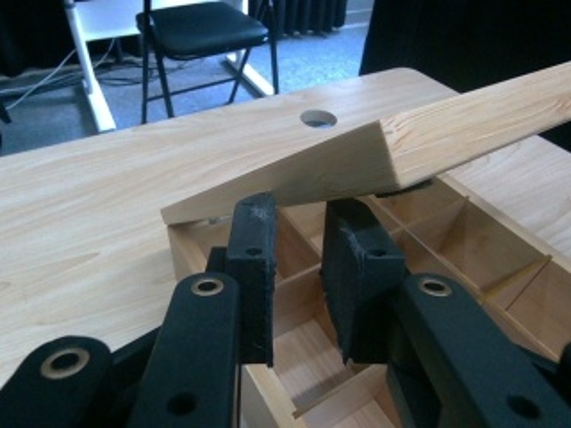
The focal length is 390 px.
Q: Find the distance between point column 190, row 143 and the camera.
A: 469 millimeters from the camera.
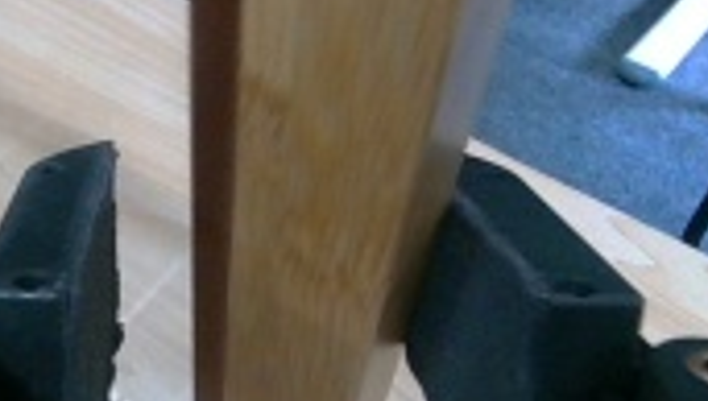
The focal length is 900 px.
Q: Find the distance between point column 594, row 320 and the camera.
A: 79 millimeters from the camera.
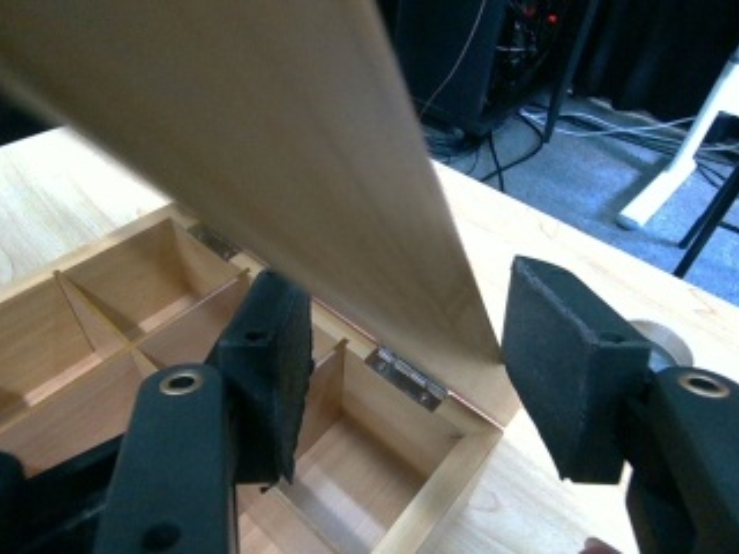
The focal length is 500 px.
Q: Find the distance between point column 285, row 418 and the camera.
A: 79 millimeters from the camera.
